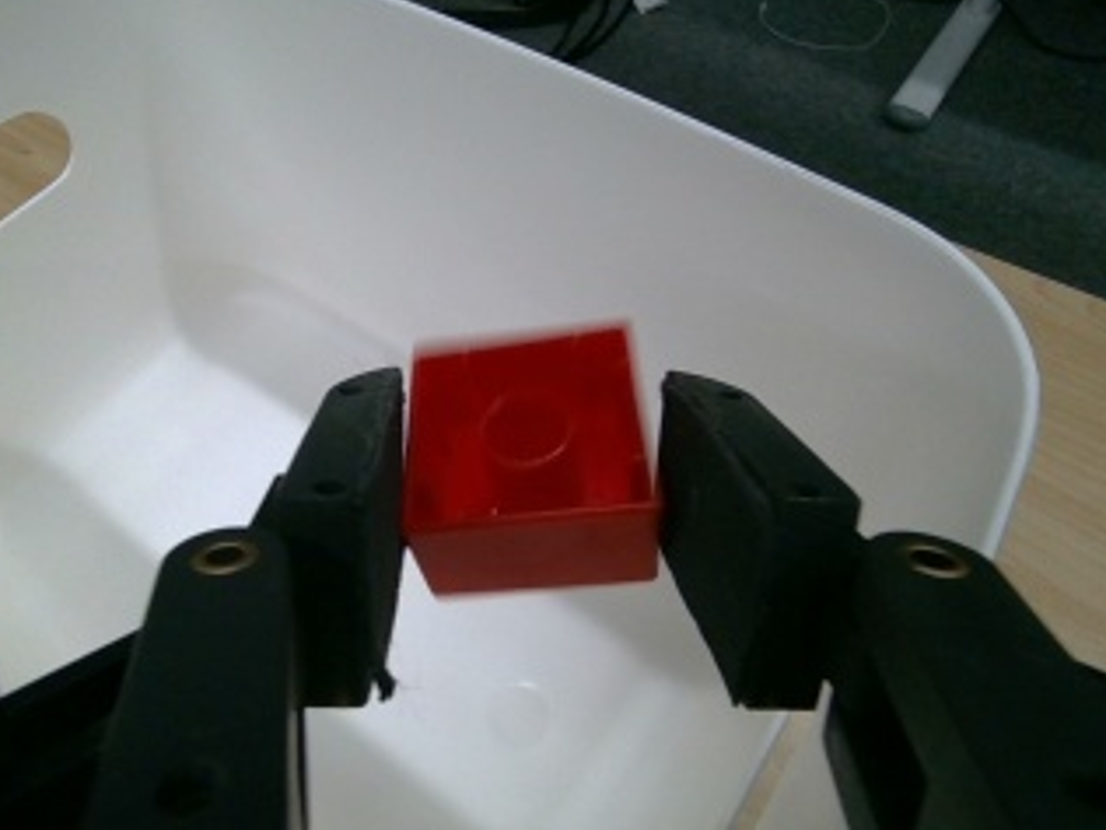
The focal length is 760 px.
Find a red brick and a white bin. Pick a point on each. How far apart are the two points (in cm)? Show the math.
Red brick: at (533, 464), depth ~ 9.9 cm
White bin: at (852, 253), depth ~ 14.5 cm
Gap across the image ~ 7.5 cm
Depth gap = 14.5 - 9.9 = 4.6 cm
Straight-line distance = sqrt(gap across the image**2 + depth gap**2) = sqrt(7.5**2 + 4.6**2) = 8.8 cm
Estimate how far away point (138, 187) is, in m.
0.26
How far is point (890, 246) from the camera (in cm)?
13.9
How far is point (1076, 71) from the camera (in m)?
1.36
